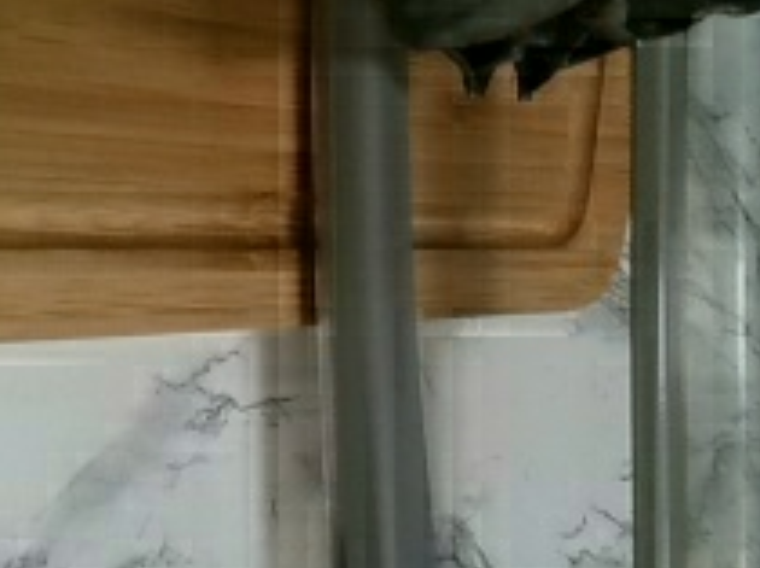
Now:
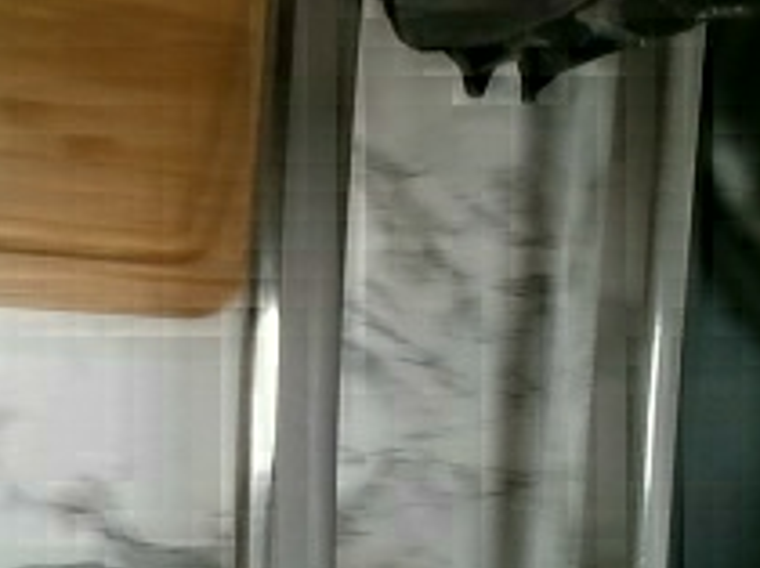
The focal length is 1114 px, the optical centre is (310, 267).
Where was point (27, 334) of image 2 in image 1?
hidden
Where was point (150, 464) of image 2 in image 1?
[504, 490]
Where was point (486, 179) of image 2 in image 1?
out of view
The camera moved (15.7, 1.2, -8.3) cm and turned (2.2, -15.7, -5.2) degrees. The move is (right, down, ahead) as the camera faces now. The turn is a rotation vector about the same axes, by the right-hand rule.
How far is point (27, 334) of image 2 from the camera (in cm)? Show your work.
In image 1: hidden, so can't triangulate
Depth: about 31.1 cm
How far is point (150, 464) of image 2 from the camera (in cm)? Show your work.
In image 1: (504, 490)
Lens distortion: small
With the camera's turn undone = (504, 490) rotated by (-2.2, 15.7, 5.2) degrees = (820, 590)
Parallax in x = 820 - 150 = 670 px
Pixels from centre = 820 - 310 = 510 px
Depth = (focal length * move right - pixels from centre * move ahead) / parallax = (1114 * 15.7 - 510 * (-8.3)) / 670 = (17489.8 - (-4233)) / 670 = 21722.8 / 670 = 32.4 cm
